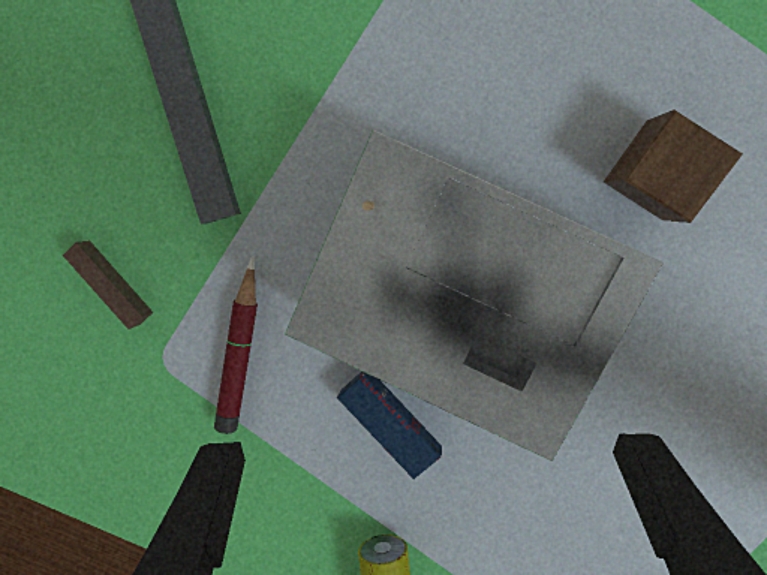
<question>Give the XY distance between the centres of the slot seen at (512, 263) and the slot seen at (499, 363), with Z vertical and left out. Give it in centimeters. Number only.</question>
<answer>5.3</answer>
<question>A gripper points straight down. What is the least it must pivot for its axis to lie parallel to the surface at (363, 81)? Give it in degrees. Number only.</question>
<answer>90</answer>
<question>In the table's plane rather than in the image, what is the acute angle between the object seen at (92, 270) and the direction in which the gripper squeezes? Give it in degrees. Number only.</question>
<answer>50</answer>
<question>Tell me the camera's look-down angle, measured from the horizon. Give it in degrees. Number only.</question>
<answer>79</answer>
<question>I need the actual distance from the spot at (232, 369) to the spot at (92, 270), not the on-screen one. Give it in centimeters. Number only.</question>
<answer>11.3</answer>
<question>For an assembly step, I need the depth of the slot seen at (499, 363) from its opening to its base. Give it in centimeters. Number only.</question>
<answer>2.3</answer>
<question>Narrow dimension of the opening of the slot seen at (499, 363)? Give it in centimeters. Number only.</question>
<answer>1.7</answer>
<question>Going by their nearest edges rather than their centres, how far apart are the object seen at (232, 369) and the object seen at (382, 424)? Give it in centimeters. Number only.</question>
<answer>6.4</answer>
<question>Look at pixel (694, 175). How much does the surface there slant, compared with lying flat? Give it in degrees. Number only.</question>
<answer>0</answer>
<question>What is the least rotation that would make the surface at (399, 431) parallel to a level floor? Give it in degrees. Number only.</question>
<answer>0</answer>
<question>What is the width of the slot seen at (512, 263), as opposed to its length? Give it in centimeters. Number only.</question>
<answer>5.1</answer>
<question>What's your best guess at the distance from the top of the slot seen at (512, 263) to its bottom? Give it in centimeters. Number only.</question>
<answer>0.4</answer>
